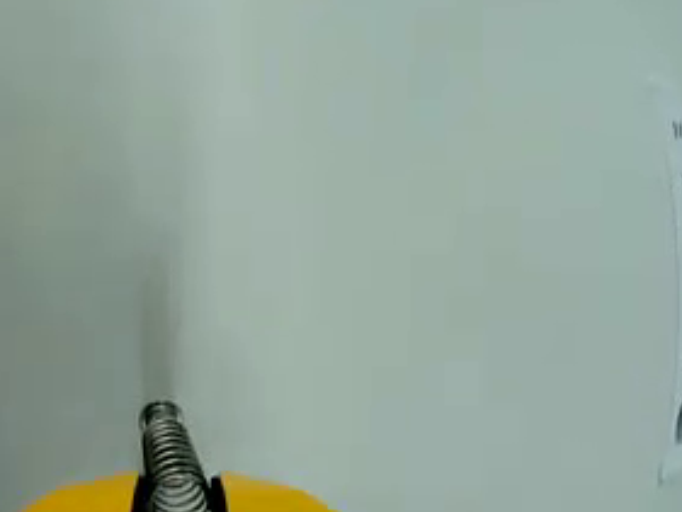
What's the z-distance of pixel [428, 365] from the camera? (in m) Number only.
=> 0.230
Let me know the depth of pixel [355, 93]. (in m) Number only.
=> 0.229
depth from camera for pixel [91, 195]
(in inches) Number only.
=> 7.2
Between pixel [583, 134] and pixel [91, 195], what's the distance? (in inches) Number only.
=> 10.9
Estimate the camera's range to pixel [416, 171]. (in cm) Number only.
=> 23.6
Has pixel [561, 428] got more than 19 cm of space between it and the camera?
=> yes
